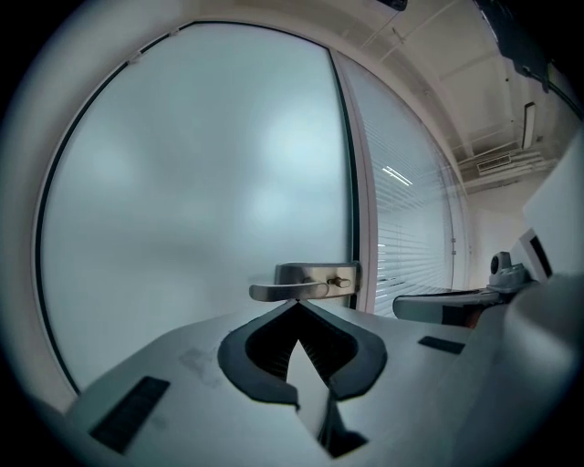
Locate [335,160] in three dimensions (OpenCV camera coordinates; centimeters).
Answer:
(10.6, -19.1, 32.8)

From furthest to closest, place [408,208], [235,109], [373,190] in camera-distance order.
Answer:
[408,208] > [373,190] > [235,109]

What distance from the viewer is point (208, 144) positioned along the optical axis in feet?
0.71

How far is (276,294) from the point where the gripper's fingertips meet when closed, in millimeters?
81

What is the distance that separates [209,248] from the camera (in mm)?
210

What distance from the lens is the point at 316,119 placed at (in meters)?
0.32

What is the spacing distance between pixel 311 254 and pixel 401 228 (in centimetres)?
34.1

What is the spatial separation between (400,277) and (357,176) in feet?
1.15

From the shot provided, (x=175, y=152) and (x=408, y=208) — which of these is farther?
(x=408, y=208)

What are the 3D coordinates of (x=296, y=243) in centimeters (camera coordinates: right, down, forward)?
(0.3, 2.2, 26.7)

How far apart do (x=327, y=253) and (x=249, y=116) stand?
0.36 m

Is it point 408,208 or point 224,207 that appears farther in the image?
point 408,208

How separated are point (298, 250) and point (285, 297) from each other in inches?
4.19

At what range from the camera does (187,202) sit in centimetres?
20.1

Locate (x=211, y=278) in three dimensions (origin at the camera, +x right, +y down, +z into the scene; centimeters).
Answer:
(-14.1, 7.8, 20.6)

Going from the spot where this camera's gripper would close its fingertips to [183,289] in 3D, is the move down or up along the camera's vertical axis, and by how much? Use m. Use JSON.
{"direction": "down", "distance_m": 0.043}

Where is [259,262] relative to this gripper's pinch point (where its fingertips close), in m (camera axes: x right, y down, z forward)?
(-0.071, -0.001, 0.129)

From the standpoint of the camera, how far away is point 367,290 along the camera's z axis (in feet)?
0.96

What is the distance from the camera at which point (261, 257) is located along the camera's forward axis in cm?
24.1

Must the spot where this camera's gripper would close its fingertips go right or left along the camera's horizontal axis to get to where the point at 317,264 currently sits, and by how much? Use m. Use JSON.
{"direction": "right", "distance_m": 0.035}

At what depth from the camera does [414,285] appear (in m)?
0.42

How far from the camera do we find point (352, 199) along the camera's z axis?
1.095 feet

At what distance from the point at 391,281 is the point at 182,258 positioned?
1.718 ft

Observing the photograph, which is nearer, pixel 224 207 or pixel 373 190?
pixel 224 207

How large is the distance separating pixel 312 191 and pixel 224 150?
201 mm

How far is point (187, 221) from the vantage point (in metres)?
0.20

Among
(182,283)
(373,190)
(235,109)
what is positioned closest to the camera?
(182,283)
